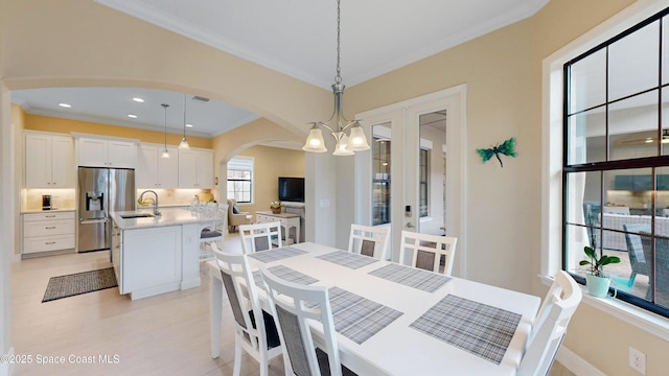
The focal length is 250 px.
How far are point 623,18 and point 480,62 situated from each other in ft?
3.40

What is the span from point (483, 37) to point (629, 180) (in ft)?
5.57

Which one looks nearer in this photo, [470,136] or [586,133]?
[586,133]

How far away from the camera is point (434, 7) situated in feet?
7.24

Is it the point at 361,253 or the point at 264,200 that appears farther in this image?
the point at 264,200

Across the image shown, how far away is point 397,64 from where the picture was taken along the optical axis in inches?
124

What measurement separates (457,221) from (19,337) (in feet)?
14.2

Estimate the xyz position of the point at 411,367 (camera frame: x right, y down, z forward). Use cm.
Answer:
(26, 61, 86)

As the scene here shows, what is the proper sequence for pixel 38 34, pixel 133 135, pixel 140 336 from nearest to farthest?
pixel 38 34
pixel 140 336
pixel 133 135

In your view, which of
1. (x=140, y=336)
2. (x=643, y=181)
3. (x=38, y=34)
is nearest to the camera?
(x=643, y=181)

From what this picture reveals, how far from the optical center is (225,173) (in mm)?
7176

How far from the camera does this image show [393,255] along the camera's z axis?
10.9 feet

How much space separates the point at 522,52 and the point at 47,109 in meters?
7.80

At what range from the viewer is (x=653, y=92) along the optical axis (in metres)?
1.51

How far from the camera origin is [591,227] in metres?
1.88

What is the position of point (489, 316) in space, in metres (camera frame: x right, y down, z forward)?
(0.72, 0.60, 1.18)

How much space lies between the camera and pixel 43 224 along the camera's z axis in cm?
482

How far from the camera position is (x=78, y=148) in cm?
516

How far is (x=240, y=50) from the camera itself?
2857mm

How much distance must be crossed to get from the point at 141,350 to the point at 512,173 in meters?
3.63

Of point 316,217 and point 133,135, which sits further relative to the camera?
point 133,135

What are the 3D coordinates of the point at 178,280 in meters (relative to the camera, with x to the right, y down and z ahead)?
(-2.14, 1.27, 3.46)

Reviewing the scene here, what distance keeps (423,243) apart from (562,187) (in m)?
1.51
